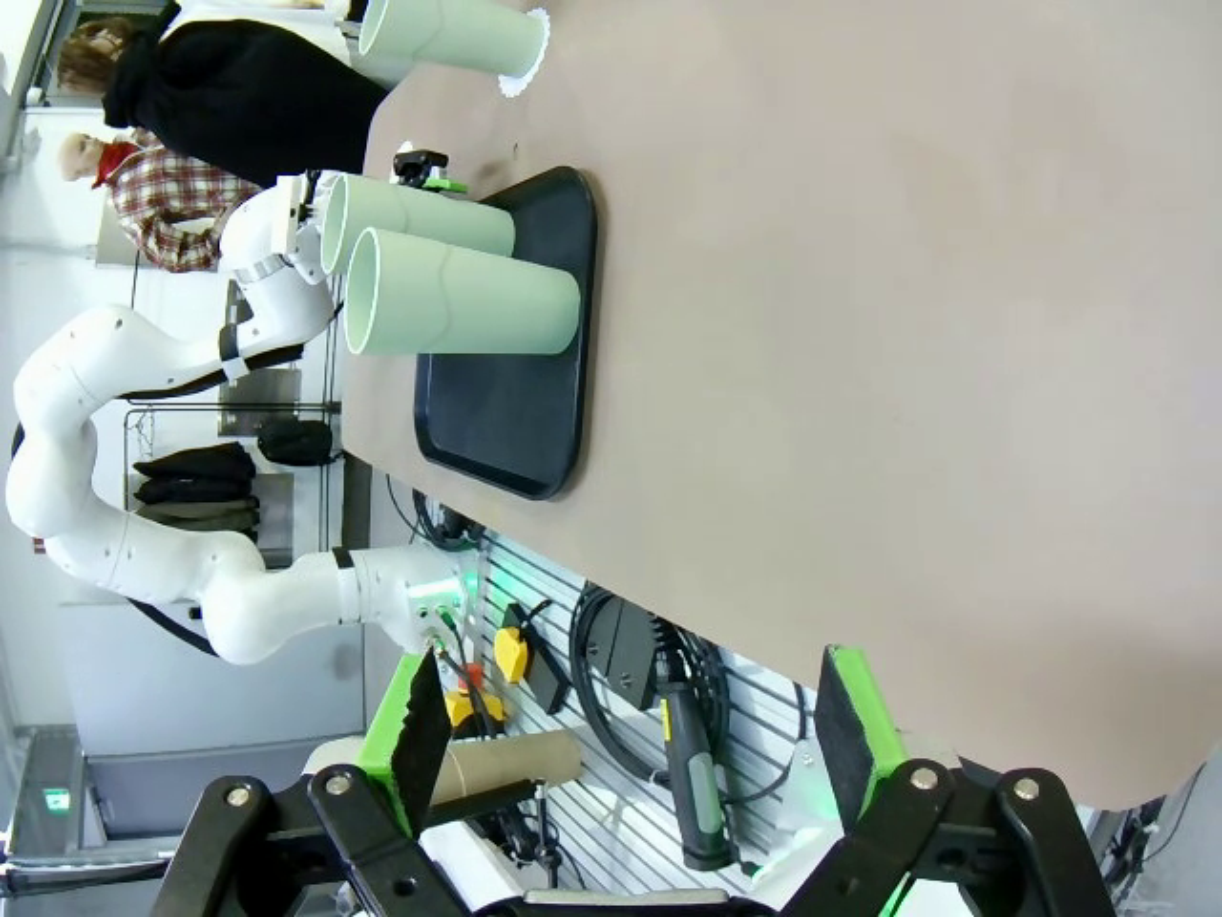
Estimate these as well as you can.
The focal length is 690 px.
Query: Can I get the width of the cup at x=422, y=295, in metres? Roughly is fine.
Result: About 0.07 m.
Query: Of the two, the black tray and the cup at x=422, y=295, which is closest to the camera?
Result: The cup.
